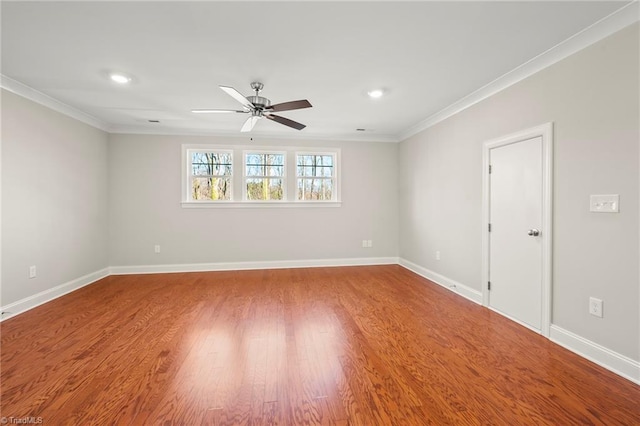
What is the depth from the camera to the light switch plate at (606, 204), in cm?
203.5
